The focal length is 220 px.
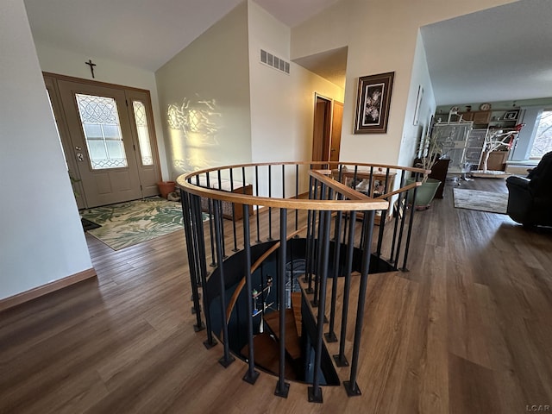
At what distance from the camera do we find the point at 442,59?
375 cm

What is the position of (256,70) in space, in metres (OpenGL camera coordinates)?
(-0.29, 2.03, -3.29)

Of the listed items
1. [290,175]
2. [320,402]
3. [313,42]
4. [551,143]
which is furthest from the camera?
[551,143]

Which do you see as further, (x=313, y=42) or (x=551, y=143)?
(x=551, y=143)

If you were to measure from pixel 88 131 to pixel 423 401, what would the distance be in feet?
17.6

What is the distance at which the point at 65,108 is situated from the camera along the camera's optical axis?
142 inches

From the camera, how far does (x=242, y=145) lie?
3592 millimetres

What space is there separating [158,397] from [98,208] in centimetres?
417

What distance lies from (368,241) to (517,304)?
65.1 inches

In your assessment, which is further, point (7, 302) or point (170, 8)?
point (170, 8)

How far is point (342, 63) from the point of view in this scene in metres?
3.88

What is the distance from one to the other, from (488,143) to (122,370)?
10996 mm

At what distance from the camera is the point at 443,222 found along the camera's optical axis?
3207 millimetres

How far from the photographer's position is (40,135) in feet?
5.29

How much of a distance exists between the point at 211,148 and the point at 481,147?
948 cm

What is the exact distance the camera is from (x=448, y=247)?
2.45 m

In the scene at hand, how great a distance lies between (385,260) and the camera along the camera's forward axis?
88.0 inches

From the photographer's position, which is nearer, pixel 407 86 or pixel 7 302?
pixel 7 302

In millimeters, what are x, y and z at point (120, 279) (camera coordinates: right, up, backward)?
(-1373, -643, -1956)

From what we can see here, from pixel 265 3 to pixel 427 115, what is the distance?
4.68m

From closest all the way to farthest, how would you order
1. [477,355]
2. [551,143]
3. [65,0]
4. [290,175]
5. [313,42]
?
1. [477,355]
2. [65,0]
3. [313,42]
4. [290,175]
5. [551,143]

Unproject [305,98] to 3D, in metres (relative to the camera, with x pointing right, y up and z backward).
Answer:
(0.58, 2.12, -4.34)

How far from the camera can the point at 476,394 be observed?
102 cm
